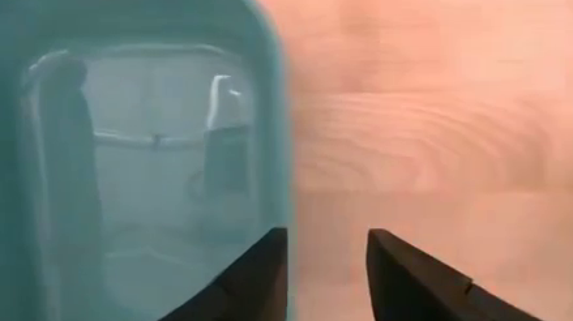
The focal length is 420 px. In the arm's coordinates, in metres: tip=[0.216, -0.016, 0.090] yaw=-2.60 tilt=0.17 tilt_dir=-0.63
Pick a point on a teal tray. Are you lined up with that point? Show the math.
Teal tray: pixel (94, 101)
Where the gripper would land: (324, 166)
Error right in the picture ≈ -0.111 m
Error up in the picture ≈ 0.031 m
Picture right, in the arm's axes = (cos(yaw), sin(yaw)) = (cos(-2.60), sin(-2.60)) = (-0.857, -0.516)
Picture up, in the arm's axes = (-sin(yaw), cos(yaw)) = (0.516, -0.857)
Move = error right × picture right + error up × picture up = -0.111 × (-0.857, -0.516) + 0.031 × (0.516, -0.857) = (0.111, 0.031) m
Target = tip + move = (0.216, -0.016) + (0.111, 0.031) = (0.327, 0.015) m
Length of the move = √(0.111² + 0.031²) = 0.115 m
Lined up (within 0.02 m)? 0.115 ≥ 0.02, so no
